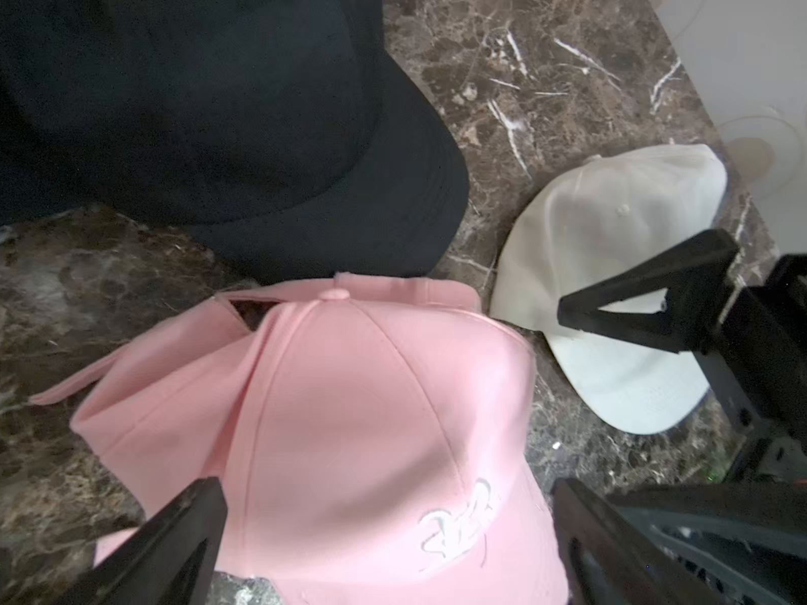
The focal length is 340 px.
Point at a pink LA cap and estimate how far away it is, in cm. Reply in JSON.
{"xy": [350, 414], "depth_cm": 11.5}
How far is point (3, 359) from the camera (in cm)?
15.5
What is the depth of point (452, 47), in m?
0.274
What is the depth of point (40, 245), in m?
0.165
